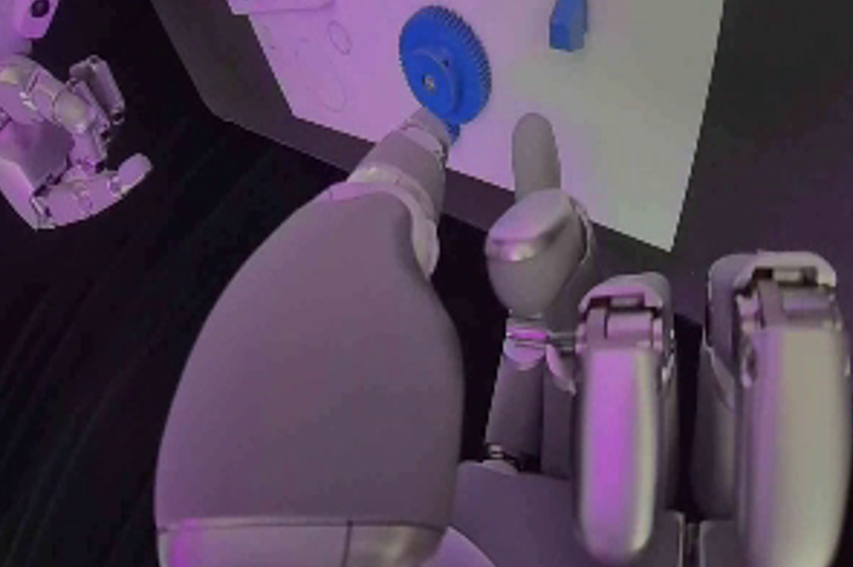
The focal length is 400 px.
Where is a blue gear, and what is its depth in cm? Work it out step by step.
Position in the image: (446, 67)
Edge pixels: (406, 25), (483, 103)
Span in the image = √((483 − 406)² + (103 − 25)²) = 110 px
True span ≈ 5.9 cm
Distance from the camera = focal length × true span ÷ span in the image = 400 × 5.9 ÷ 110 = 21.5 cm
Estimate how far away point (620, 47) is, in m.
0.165
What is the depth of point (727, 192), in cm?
17.6
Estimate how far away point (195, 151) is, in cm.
97.7
